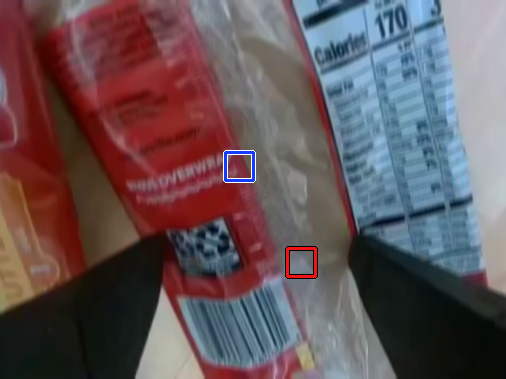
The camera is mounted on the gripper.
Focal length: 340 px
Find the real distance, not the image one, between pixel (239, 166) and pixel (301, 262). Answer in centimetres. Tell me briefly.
As the crow flies, pixel (239, 166) to pixel (301, 262) is 3.7 cm.
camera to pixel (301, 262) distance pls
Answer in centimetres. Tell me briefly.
The camera is separated from pixel (301, 262) by 10.5 cm.
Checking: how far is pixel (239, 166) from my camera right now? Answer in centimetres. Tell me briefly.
From where the picture was taken, pixel (239, 166) is about 9.2 cm away.
